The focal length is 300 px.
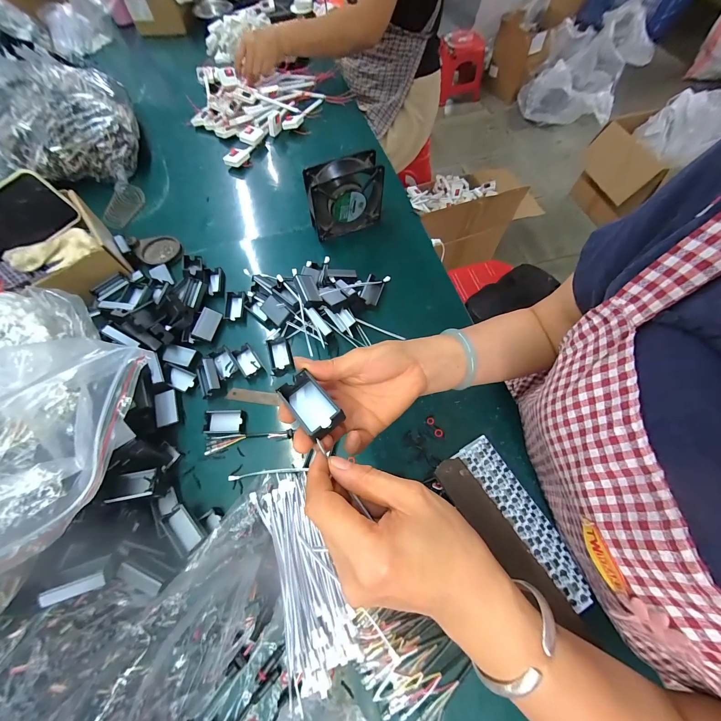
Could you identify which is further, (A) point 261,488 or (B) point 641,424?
(A) point 261,488

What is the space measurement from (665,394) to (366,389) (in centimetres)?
20.2

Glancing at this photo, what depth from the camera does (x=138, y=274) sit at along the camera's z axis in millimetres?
494

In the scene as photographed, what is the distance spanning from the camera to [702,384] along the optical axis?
0.162 m

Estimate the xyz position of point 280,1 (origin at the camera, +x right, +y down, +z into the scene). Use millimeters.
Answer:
(-268, -1203, 1019)

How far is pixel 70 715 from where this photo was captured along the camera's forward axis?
230mm

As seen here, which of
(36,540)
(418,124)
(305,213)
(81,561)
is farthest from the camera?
(418,124)

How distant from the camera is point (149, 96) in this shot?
107.3cm

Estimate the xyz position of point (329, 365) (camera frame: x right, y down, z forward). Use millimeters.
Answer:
(-26, 4, 251)

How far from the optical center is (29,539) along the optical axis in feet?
0.632

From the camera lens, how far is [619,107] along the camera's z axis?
1.834 meters

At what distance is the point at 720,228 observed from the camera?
171 millimetres

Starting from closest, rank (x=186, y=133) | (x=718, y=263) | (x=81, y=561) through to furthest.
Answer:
1. (x=718, y=263)
2. (x=81, y=561)
3. (x=186, y=133)

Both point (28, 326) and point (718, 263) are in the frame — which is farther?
point (28, 326)

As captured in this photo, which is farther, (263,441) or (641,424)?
(263,441)

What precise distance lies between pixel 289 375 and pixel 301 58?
2.767ft

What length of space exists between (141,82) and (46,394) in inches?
56.23

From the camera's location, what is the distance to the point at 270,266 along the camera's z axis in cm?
54.2

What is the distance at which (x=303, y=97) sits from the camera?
761 mm

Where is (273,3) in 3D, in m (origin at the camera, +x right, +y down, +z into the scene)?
(-0.285, -1.166, 0.994)

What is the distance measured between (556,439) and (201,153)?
33.25 inches

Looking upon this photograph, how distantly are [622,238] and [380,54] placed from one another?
3.225 feet

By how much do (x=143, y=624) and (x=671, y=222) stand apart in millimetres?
503
